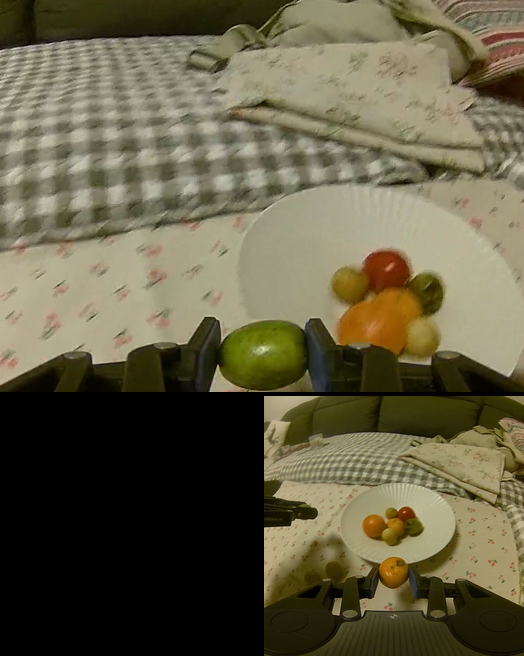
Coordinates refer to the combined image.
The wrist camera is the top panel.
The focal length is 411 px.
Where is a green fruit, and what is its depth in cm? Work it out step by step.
Position in the image: (263, 355)
Opposite edges: (263, 320), (263, 391)
Span in pixels = 391 - 320 = 71 px
Actual span ≈ 2.6 cm
Distance from the camera = focal length × actual span / span in pixels = 411 × 2.6 / 71 = 15.1 cm
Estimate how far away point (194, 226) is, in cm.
33.9
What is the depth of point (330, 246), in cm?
31.6
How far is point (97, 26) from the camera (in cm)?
65.6
